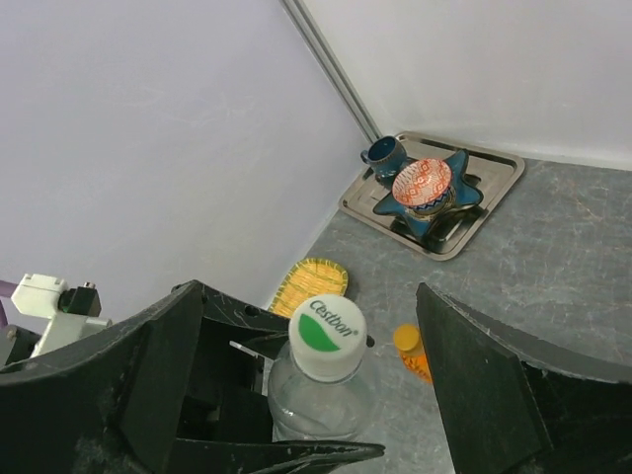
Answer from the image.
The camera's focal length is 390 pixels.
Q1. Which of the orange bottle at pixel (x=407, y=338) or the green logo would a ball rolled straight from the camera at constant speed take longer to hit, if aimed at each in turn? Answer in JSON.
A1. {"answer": "the orange bottle"}

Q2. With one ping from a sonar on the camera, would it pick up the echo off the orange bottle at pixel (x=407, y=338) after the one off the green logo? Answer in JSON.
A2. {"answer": "yes"}

